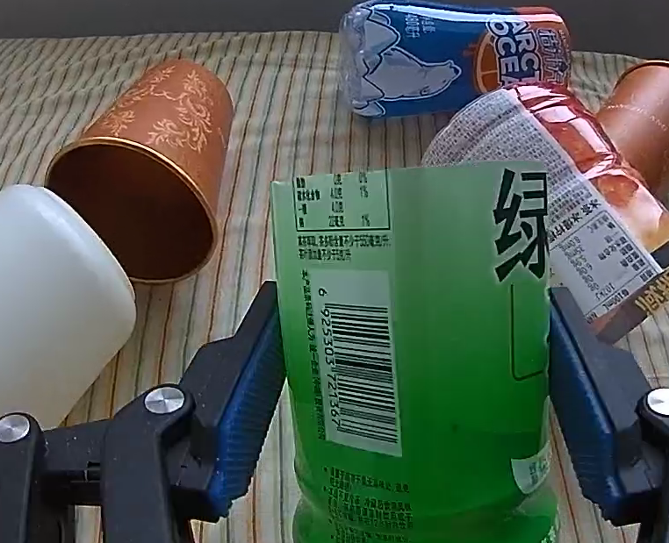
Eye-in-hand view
Operator: How far back from the lens is the tea bottle seen at (418, 395)? In centimeters, please. Just the number.
Robot: 9.3
